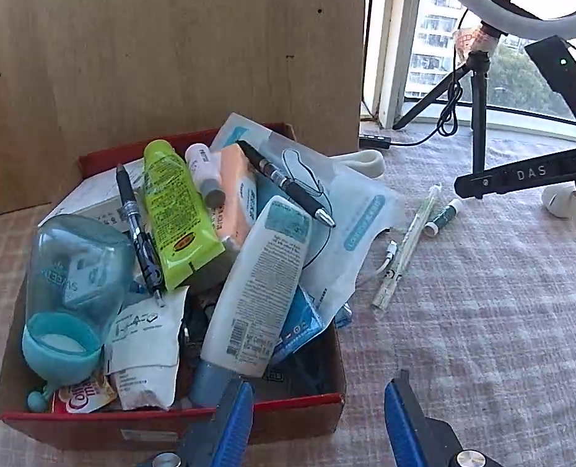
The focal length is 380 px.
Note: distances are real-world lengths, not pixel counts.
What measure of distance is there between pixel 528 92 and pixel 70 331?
2.474ft

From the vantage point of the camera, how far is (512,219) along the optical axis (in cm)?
42.4

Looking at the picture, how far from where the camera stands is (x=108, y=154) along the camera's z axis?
15.45 inches

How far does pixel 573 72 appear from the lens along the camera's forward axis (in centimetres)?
17.6

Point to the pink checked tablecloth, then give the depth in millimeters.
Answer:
(480, 339), 311 millimeters

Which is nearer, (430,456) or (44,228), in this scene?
(430,456)

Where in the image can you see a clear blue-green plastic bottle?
[75, 271]

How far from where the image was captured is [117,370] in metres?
0.227

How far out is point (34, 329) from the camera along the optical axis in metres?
0.223

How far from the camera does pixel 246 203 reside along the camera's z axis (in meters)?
0.279

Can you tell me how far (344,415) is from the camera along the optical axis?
0.891 feet

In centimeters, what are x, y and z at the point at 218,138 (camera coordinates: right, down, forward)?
(-7.2, -10.0, 38.5)

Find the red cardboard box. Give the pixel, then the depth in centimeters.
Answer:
(177, 420), 19.7 centimeters

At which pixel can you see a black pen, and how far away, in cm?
(138, 234), 25.7 cm

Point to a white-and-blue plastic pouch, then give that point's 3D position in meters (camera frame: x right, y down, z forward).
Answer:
[357,216], at (0.044, -0.012, 0.242)

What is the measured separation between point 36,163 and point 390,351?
1.651 feet

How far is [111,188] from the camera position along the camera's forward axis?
315 mm

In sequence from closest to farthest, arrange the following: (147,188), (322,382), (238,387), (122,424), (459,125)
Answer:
1. (238,387)
2. (122,424)
3. (322,382)
4. (147,188)
5. (459,125)

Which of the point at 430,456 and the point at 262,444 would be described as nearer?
the point at 430,456

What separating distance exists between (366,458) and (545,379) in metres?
0.190

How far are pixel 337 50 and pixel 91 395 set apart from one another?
1.352 feet

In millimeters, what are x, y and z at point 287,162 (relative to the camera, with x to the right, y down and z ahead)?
(-1, -56, 299)

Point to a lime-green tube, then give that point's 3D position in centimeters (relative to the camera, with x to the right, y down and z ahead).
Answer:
(174, 206), at (-8.2, -2.1, 26.6)
